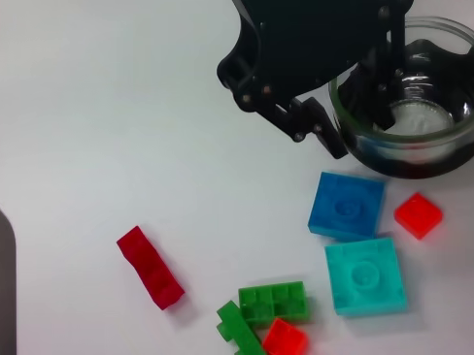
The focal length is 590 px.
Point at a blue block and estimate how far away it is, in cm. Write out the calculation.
Pixel: (364, 270)
Endpoints: (360, 241), (372, 313)
Apparent size = sqrt((372 - 360)^2 + (313 - 241)^2) = 73 px
True size ≈ 3.3 cm
Depth = focal length * true size / apparent size = 590 * 3.3 / 73 = 26.7 cm
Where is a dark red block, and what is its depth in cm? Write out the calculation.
Pixel: (163, 287)
Endpoints: (139, 275), (161, 260)
Apparent size = sqrt((161 - 139)^2 + (275 - 260)^2) = 27 px
True size ≈ 1.4 cm
Depth = focal length * true size / apparent size = 590 * 1.4 / 27 = 30.6 cm
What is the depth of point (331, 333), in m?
0.27
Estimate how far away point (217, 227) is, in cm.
32.3
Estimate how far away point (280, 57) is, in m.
0.23
